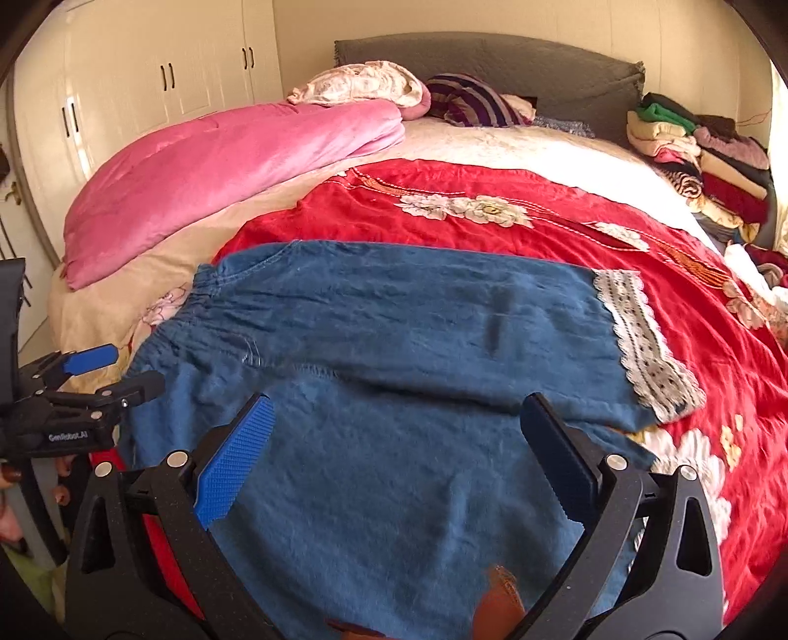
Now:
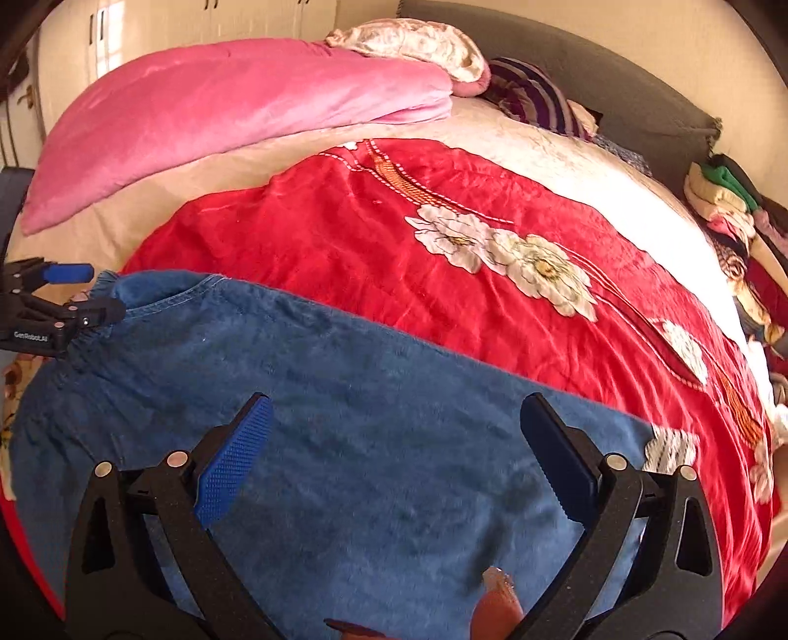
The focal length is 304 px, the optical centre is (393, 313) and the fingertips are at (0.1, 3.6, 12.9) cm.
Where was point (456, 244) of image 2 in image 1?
[429, 209]
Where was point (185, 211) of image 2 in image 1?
[248, 226]
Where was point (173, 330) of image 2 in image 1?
[268, 278]
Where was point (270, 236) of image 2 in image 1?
[316, 225]
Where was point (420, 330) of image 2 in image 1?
[417, 243]
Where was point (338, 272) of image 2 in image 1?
[364, 231]
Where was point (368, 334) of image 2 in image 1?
[390, 248]
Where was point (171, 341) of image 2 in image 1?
[267, 286]
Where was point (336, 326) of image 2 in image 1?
[372, 248]
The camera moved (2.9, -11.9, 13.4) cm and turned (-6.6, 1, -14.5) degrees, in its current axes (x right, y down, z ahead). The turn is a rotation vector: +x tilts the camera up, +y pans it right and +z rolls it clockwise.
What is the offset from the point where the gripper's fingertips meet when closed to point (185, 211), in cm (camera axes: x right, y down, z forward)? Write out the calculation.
In image 1: (248, 226)
Lens distortion: too large to triangulate
Depth by eye ~ 22.6 cm
Right of the camera ~ -19.7 cm
Down from the camera ~ -9.7 cm
From the fingertips = (right, down, depth) - fingertips = (-19.7, -9.7, 22.6) - (0.1, 3.6, 12.9) = (-19.8, -13.3, 9.7) cm
Is that point where the fingertips would close? no
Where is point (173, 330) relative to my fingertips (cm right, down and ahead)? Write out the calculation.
In image 1: (268, 278)
Lens distortion: too large to triangulate
Depth by eye ~ 15.6 cm
Right of the camera ~ -14.0 cm
Down from the camera ~ 1.0 cm
From the fingertips = (right, down, depth) - fingertips = (-14.0, 1.0, 15.6) - (0.1, 3.6, 12.9) = (-14.1, -2.6, 2.7) cm
Is that point where the fingertips would close? no
